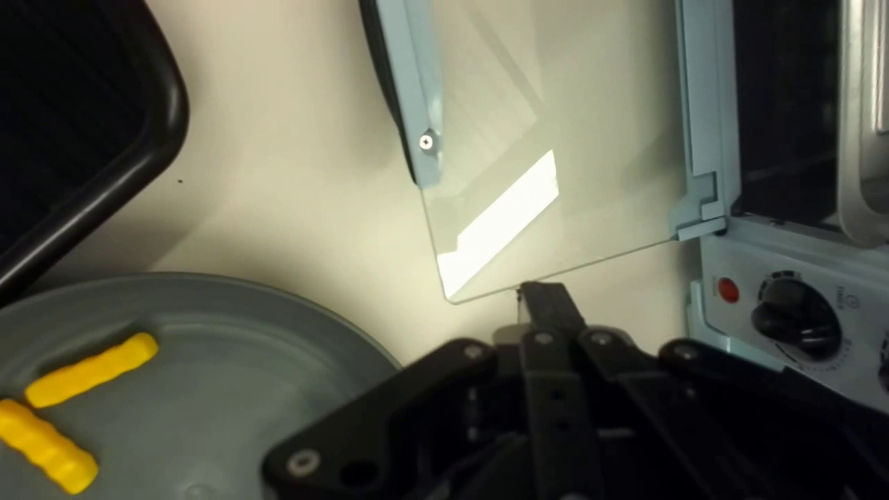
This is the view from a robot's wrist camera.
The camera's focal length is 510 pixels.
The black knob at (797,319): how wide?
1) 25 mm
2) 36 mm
2)

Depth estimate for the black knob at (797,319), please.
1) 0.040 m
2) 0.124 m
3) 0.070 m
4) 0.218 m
4)

